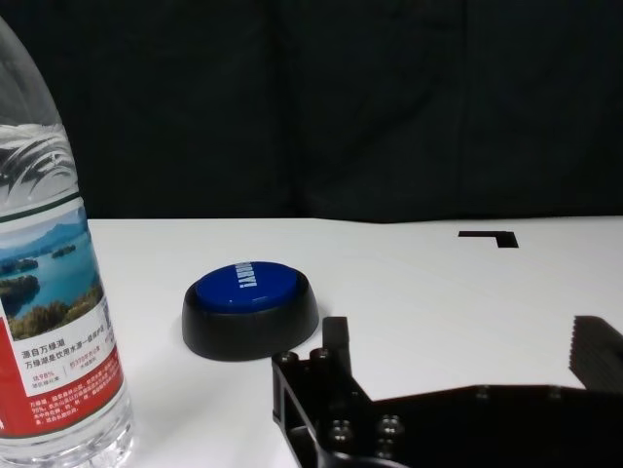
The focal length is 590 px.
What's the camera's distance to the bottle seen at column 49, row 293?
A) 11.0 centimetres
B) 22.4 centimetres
B
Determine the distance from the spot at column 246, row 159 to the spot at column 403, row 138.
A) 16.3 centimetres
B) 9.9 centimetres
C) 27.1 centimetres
A
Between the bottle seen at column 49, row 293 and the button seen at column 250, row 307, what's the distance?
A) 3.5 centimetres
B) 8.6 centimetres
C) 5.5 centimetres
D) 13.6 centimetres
D
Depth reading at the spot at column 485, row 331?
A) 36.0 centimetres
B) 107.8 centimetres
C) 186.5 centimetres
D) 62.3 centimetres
A
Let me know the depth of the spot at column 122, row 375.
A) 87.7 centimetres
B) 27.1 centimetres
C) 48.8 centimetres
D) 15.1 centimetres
B
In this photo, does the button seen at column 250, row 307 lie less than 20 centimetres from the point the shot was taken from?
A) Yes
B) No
B
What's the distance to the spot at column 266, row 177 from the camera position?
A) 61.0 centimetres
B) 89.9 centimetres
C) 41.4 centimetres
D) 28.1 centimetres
A
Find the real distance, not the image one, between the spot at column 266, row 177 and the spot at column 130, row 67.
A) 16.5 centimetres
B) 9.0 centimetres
A
